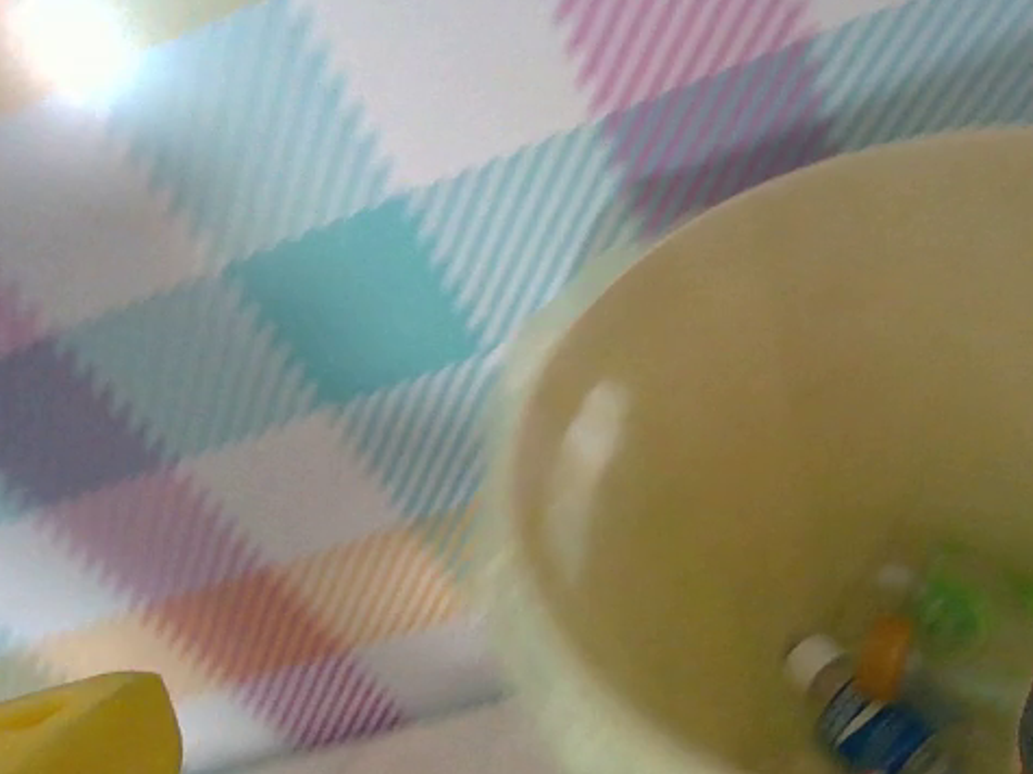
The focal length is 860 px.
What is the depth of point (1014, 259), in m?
0.301
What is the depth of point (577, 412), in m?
0.312
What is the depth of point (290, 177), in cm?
34.5
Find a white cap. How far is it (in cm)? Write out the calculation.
Pixel: (816, 653)
Edges: (789, 678), (830, 639)
Size in pixels = √((830 - 789)² + (678 - 639)²) = 57 px
Real size ≈ 3.0 cm
Distance from the camera = focal length × real size / size in pixels = 860 × 3.0 / 57 = 45.3 cm
